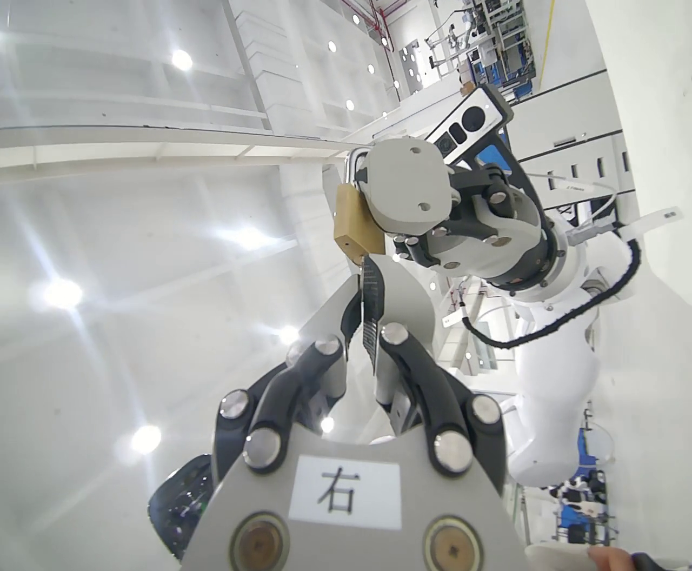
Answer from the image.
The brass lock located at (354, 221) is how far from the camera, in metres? 0.140m
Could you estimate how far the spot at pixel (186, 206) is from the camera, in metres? 2.753m
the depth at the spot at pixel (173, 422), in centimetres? 221.0cm
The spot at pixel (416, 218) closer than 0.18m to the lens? yes
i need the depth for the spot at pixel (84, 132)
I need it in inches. 60.7in
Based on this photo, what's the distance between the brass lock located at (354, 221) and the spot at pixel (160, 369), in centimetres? 293.9cm
